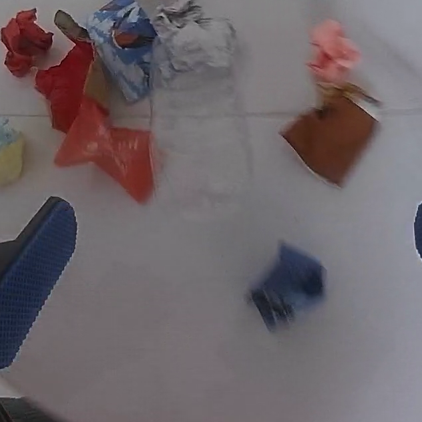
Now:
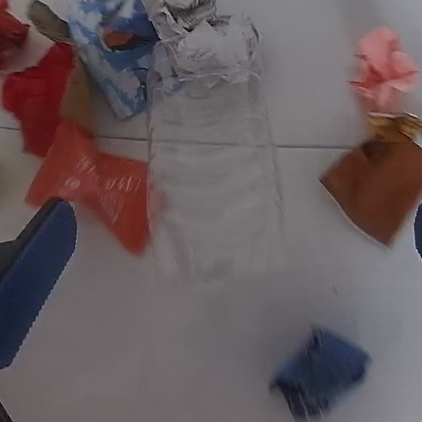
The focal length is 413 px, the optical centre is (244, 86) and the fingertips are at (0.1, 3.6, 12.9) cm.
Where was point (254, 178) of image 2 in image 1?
[232, 139]
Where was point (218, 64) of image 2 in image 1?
[204, 54]
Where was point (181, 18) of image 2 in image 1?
[174, 19]
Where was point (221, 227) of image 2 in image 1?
[207, 177]
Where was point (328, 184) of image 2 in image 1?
[290, 141]
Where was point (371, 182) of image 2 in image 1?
[323, 138]
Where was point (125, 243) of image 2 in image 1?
[133, 194]
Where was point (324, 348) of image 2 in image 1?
[288, 263]
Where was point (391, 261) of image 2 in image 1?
[342, 196]
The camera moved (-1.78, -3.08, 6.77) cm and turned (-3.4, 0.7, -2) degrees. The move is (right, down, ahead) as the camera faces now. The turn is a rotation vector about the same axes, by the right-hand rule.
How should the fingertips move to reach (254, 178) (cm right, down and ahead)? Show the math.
Match in image 1: (232, 139)
Lens distortion: small
Without the rotation = (232, 139) rotated by (3.4, -0.7, 2) degrees = (226, 114)
Shift in y = 114 - 178 = -64 px
Pixels from centre = 114 - 86 = 28 px
Depth = (focal length × move down - pixels from centre × move ahead) / shift = (413 × (-3.08) - 28 × 6.77) / (-64) = (-1272.04 - 189.56) / (-64) = -1461.6 / (-64) = 22.8 cm
Right of the camera = (x - centre x) × depth / focal length = (254 - 244) × 22.8 / 413 = 0.6 cm
Down from the camera = (y - centre y) × depth / focal length = (178 - 86) × 22.8 / 413 = 5.1 cm
From the fingertips = (right, down, depth) - fingertips = (0.6, 5.1, 22.8) - (0.1, 3.6, 12.9) = (0.5, 1.5, 9.9) cm
Between the fingers? no
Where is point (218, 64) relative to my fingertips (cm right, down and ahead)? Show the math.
Match in image 1: (204, 54)
Lens distortion: small
Without the rotation = (204, 54) rotated by (3.4, -0.7, 2) degrees = (200, 28)
Shift in y = 28 - 64 = -36 px
Pixels from centre = 28 - 86 = -58 px
Depth = (focal length × move down - pixels from centre × move ahead) / shift = (413 × (-3.08) - (-58) × 6.77) / (-36) = (-1272.04 - (-392.66)) / (-36) = -879.38 / (-36) = 24.4 cm
Right of the camera = (x - centre x) × depth / focal length = (218 - 244) × 24.4 / 413 = -1.5 cm
Down from the camera = (y - centre y) × depth / focal length = (64 - 86) × 24.4 / 413 = -1.3 cm
From the fingertips = (right, down, depth) - fingertips = (-1.5, -1.3, 24.4) - (0.1, 3.6, 12.9) = (-1.6, -4.9, 11.5) cm
Between the fingers? no
